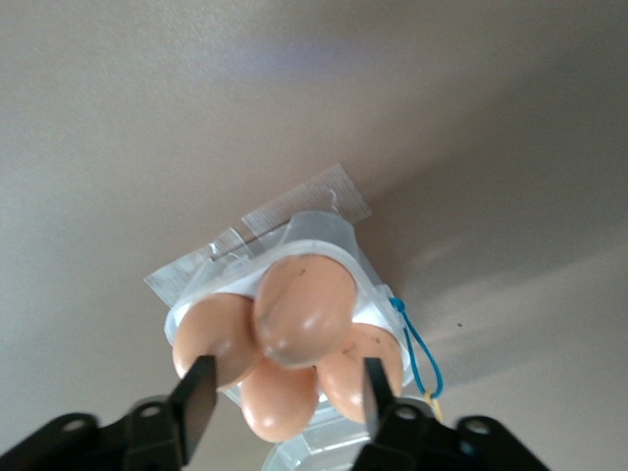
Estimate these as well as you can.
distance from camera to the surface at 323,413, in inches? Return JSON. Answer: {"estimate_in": 10.0}
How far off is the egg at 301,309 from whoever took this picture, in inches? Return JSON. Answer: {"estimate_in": 5.7}
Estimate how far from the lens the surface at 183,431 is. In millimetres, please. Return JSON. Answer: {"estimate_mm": 118}
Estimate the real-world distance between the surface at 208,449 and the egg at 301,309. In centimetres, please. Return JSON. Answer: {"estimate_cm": 22.3}
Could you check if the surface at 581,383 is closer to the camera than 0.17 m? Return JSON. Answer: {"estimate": false}
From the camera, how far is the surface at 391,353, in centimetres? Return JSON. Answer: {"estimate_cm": 17.3}
